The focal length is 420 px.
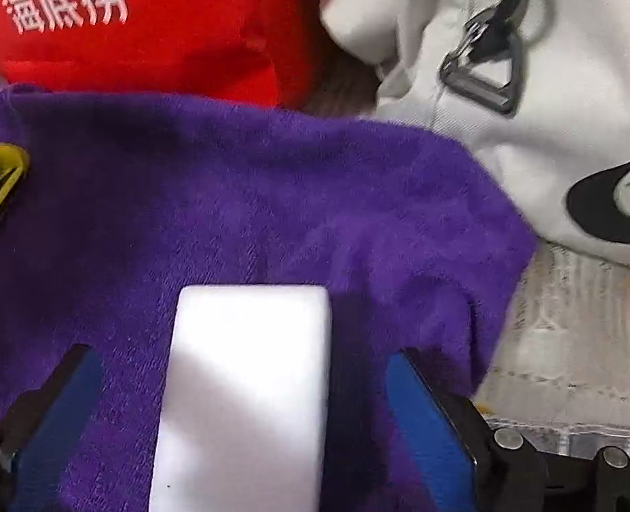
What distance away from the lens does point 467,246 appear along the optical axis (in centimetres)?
13.9

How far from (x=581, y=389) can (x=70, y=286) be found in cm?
23.4

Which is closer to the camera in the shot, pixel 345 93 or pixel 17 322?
pixel 17 322

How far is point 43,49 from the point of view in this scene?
187 mm

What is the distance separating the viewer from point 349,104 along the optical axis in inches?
9.08

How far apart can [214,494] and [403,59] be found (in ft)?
0.574

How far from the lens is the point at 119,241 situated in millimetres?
182

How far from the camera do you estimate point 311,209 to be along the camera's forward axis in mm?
177

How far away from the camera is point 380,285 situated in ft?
0.473

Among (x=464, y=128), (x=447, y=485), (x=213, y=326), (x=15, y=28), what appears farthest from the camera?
(x=15, y=28)

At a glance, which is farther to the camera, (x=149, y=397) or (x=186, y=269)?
(x=186, y=269)

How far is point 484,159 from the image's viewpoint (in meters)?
0.156

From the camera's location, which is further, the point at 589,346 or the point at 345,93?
the point at 345,93

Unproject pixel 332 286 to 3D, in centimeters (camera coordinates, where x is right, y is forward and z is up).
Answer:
(0.6, 15.2, -1.1)

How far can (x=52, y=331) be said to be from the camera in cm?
15.9

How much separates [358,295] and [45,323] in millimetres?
139

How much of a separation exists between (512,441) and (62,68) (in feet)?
0.884

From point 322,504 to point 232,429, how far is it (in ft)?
0.127

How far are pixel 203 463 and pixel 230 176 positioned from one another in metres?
0.130

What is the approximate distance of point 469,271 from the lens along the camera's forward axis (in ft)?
0.440

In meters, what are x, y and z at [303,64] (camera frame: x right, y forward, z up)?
(-0.003, 0.203, 0.100)

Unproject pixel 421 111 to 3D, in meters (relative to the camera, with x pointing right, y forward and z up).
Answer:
(0.045, 0.162, 0.058)

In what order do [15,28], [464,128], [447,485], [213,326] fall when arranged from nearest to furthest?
1. [447,485]
2. [213,326]
3. [464,128]
4. [15,28]
